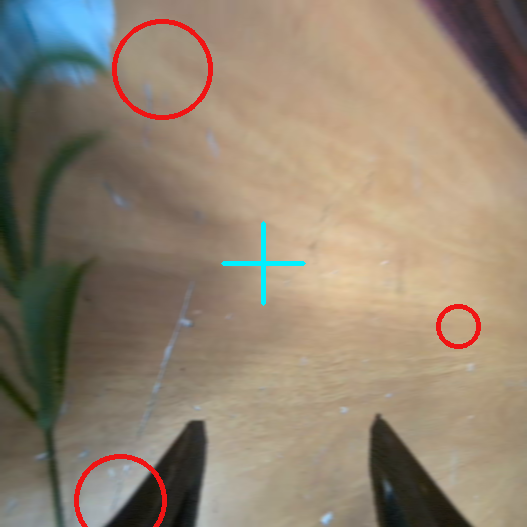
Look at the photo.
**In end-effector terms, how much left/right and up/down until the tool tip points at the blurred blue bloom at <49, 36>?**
Relative to where the gripper currently aims, the blurred blue bloom at <49, 36> lies 82mm to the left and 109mm up.

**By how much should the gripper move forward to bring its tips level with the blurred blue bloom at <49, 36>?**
The approach depth from the fingertips to the blurred blue bloom at <49, 36> is about 65mm.

